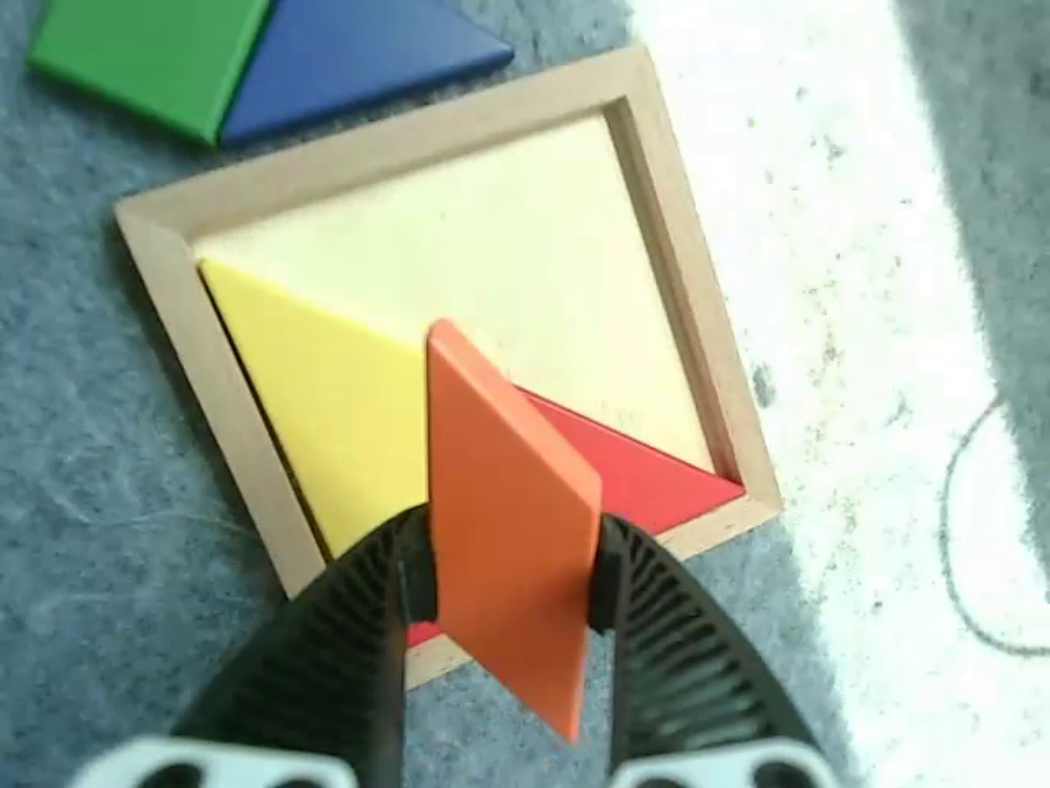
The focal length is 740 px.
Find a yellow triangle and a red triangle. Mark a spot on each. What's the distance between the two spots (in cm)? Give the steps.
Yellow triangle: at (340, 389), depth ≈ 16.0 cm
Red triangle: at (650, 488), depth ≈ 18.1 cm
Offset in the image plane ≈ 7.4 cm
Depth offset = 18.1 - 16.0 = 2.1 cm
Straight-line distance = √(offset in the image plane² + depth offset²) = √(7.4² + 2.1²) = 7.7 cm
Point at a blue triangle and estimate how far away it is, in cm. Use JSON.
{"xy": [330, 56], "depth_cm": 15.3}
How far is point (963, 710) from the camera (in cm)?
23.0
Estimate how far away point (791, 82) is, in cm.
19.3
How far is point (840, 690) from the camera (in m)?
0.22
